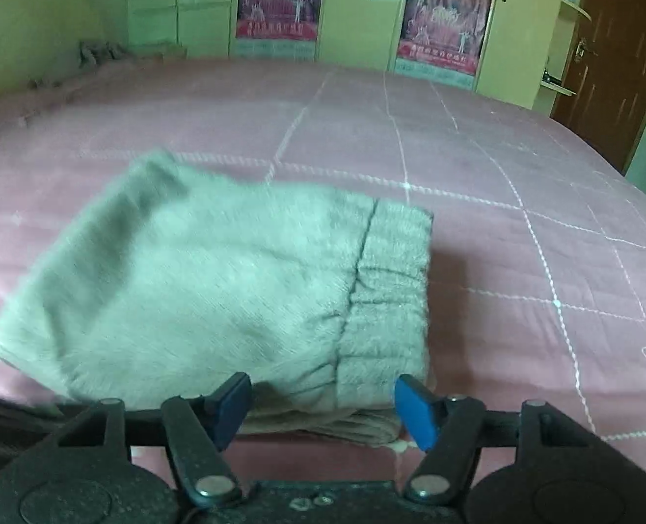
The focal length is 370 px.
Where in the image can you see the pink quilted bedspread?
(554, 237)

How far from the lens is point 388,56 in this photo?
5.171ft

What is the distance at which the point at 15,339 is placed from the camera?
17.0 cm

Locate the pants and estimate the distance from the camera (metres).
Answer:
[216, 296], 0.197 metres

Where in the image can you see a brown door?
(623, 61)

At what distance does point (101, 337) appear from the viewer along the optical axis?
0.18 m

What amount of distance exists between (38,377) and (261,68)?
38.87 inches

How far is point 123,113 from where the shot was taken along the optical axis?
57.5cm

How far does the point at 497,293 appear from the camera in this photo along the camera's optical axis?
28.6cm

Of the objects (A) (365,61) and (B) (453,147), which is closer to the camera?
(B) (453,147)

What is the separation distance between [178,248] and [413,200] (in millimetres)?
255

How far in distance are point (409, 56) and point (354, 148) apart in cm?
142.7

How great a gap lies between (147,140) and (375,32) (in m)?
1.48

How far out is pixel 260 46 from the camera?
1.59m

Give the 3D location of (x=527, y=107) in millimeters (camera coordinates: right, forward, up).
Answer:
(1088, 1636, 866)

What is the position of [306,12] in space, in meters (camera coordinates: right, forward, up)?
(-0.084, 1.462, 1.201)

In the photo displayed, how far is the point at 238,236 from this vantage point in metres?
0.23

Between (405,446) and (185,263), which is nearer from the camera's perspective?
(405,446)

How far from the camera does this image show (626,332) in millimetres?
262

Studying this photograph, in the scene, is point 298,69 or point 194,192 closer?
point 194,192
